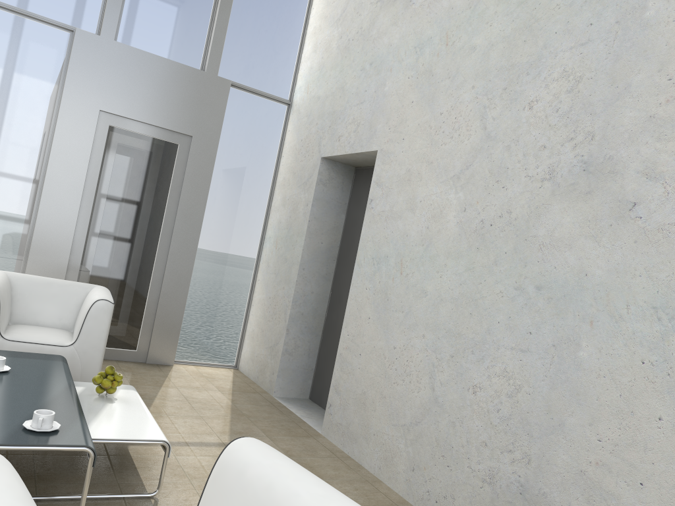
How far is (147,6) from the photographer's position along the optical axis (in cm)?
513

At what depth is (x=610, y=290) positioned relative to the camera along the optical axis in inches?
96.4

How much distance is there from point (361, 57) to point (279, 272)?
2.00 m

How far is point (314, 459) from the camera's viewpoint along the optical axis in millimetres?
3670

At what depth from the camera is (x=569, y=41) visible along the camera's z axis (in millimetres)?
2885

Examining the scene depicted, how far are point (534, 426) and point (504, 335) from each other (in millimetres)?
460

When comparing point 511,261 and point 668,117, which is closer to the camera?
point 668,117

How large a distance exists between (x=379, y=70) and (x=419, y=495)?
9.83 feet

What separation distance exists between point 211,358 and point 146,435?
9.77 feet

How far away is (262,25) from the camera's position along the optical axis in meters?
5.65

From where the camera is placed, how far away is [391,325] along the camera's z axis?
373cm

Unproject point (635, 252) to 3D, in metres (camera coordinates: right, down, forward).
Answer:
(1.22, 0.00, 2.38)

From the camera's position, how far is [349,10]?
5089 mm

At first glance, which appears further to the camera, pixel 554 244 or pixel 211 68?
pixel 211 68

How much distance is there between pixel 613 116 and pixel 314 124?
3106 millimetres

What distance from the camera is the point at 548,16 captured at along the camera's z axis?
304 cm

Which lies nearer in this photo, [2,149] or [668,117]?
[668,117]

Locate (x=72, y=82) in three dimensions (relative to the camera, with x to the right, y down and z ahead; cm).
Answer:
(-218, -140, 480)

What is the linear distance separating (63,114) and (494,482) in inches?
167

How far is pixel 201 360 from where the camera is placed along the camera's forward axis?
5643 mm

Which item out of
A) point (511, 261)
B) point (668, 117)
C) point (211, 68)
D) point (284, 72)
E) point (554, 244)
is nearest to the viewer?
point (668, 117)

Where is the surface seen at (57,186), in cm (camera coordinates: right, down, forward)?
(-231, -54, 481)

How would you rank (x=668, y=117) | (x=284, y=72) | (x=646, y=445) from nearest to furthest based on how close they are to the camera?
(x=646, y=445) → (x=668, y=117) → (x=284, y=72)
